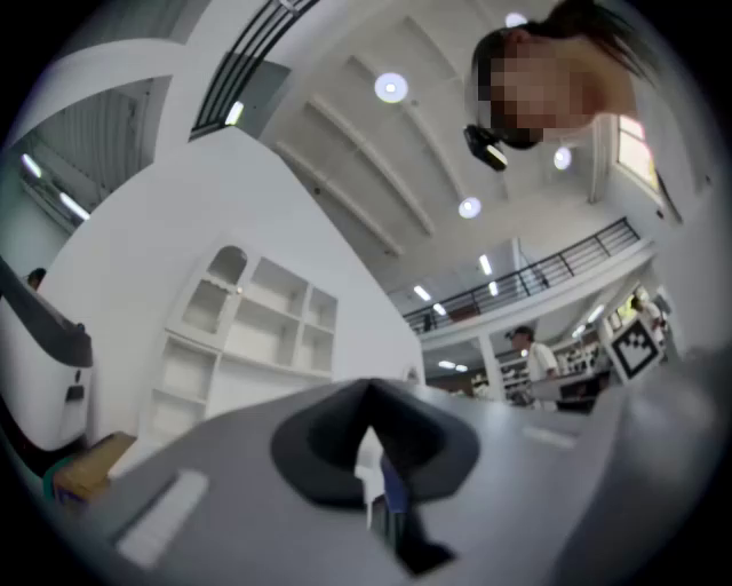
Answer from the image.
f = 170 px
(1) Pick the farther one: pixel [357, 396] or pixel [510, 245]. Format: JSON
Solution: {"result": "pixel [510, 245]"}
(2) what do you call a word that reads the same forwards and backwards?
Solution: It's called a palindrome, like "level".
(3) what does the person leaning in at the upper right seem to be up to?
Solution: Possibly operating or adjusting the gripper
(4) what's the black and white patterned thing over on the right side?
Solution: A square fiducial marker
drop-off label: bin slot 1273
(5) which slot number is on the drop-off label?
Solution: The label says bin slot 1273.
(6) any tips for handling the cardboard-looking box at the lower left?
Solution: Support it from underneath and don't squeeze the sides hard, since it could crush.
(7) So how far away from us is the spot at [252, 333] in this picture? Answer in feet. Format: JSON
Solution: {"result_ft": 3.2}
